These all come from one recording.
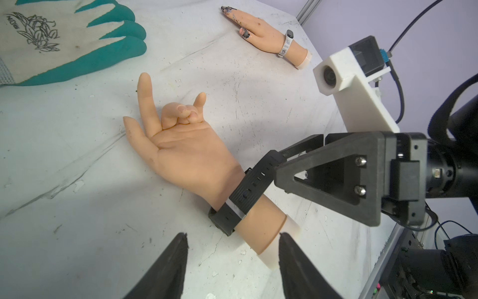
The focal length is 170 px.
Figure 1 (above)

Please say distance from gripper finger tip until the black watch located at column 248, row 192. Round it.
0.07 m
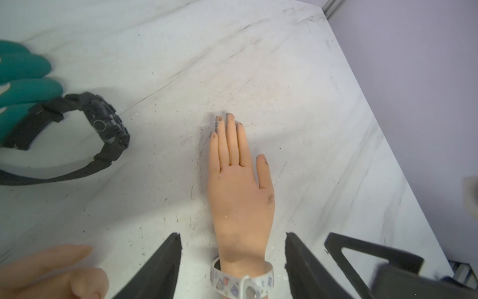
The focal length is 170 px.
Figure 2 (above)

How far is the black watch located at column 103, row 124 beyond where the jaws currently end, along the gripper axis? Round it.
0.09 m
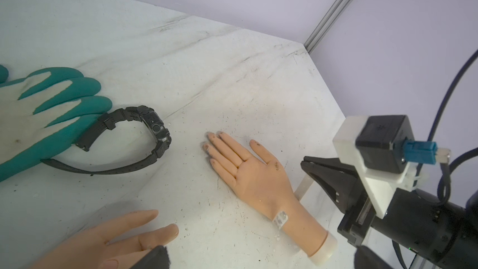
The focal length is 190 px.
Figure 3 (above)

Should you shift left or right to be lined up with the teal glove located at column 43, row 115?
Left
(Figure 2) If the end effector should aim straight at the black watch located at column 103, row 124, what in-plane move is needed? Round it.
Left: 0.12 m / up: 0.04 m
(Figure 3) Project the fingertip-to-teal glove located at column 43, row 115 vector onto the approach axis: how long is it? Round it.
0.14 m
